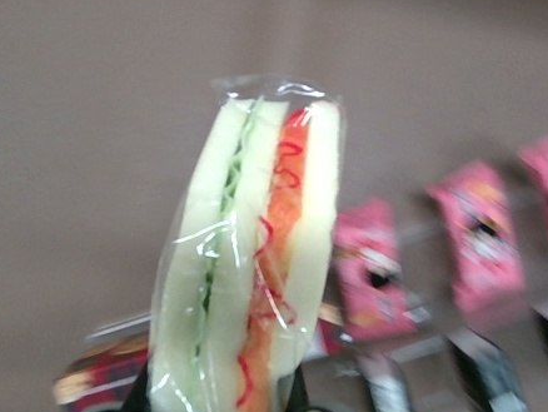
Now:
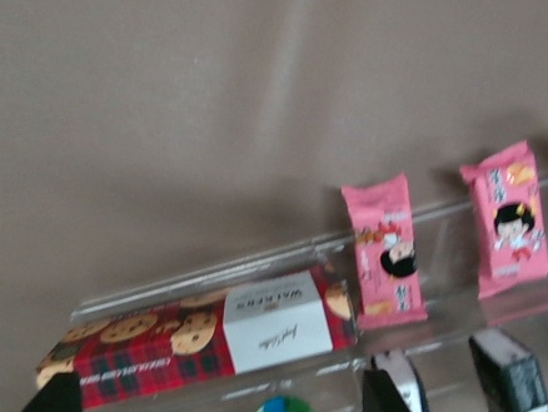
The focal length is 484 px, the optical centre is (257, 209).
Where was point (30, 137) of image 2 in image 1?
[52, 178]
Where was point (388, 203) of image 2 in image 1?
[369, 223]
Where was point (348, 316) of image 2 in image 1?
[335, 324]
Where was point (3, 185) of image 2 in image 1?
[28, 222]
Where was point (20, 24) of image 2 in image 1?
[44, 83]
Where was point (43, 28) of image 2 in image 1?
[63, 86]
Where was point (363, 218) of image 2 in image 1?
[347, 238]
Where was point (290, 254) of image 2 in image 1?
hidden
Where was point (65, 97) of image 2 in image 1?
[82, 143]
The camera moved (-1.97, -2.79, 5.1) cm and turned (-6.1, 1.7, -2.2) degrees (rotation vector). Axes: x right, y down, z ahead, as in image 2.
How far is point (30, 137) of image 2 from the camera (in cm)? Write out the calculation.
Match in image 1: (52, 178)
Lens distortion: small
Without the rotation = (52, 178) rotated by (6.1, -1.7, 2.2) degrees = (34, 117)
Shift in y = 117 − 137 = -20 px
Pixels from centre = 117 − 209 = -92 px
Depth = (focal length × move down − pixels from centre × move ahead) ÷ shift = (484 × (-2.79) − (-92) × 5.1) ÷ (-20) = (-1350.36 − (-469.2)) ÷ (-20) = -881.16 ÷ (-20) = 44.1 cm
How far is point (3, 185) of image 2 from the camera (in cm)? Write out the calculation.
Match in image 1: (28, 222)
Lens distortion: small
Without the rotation = (28, 222) rotated by (6.1, -1.7, 2.2) degrees = (10, 161)
Shift in y = 161 − 185 = -24 px
Pixels from centre = 161 − 209 = -48 px
Depth = (focal length × move down − pixels from centre × move ahead) ÷ shift = (484 × (-2.79) − (-48) × 5.1) ÷ (-24) = (-1350.36 − (-244.8)) ÷ (-24) = -1105.56 ÷ (-24) = 46.1 cm
